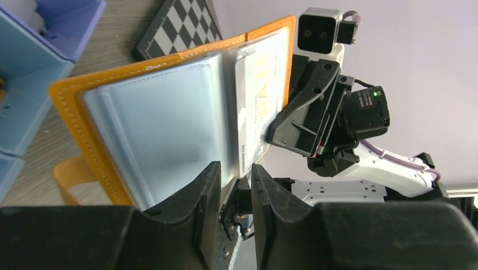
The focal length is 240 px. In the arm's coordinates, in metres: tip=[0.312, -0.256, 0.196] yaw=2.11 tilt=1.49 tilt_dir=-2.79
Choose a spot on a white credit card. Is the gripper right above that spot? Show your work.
White credit card: pixel (259, 70)
Spot straight below the gripper: (42, 194)
Offset right in the picture ≈ -0.018 m, ignoring height (the point only appears right of the landing spot because of the viewpoint)
Offset up in the picture ≈ 0.053 m
Picture right, in the arm's axes = (cos(yaw), sin(yaw)) = (cos(2.11), sin(2.11)) = (-0.513, 0.858)
Picture up, in the arm's axes = (-sin(yaw), cos(yaw)) = (-0.858, -0.513)
Move = offset right · picture right + offset up · picture up = -0.018 · (-0.513, 0.858) + 0.053 · (-0.858, -0.513) = (-0.036, -0.043) m
New position = tip + move = (0.312, -0.256) + (-0.036, -0.043) = (0.276, -0.299) m
Distance to move = √((-0.036)² + (-0.043)²) = 0.056 m
Lined up (within 0.02 m)? 0.056 ≥ 0.02, so no
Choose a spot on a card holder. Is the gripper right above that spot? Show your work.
Card holder: pixel (72, 90)
Spot straight below the gripper: (42, 194)
Offset right in the picture ≈ -0.089 m, ignoring height (the point only appears right of the landing spot because of the viewpoint)
Offset up in the picture ≈ 0.000 m
Picture right, in the arm's axes = (cos(yaw), sin(yaw)) = (cos(2.11), sin(2.11)) = (-0.513, 0.858)
Picture up, in the arm's axes = (-sin(yaw), cos(yaw)) = (-0.858, -0.513)
Move = offset right · picture right + offset up · picture up = -0.089 · (-0.513, 0.858) + 0.000 · (-0.858, -0.513) = (0.046, -0.076) m
New position = tip + move = (0.312, -0.256) + (0.046, -0.076) = (0.358, -0.332) m
Distance to move = √(0.046² + (-0.076)²) = 0.089 m
Lined up (within 0.02 m)? 0.089 ≥ 0.02, so no
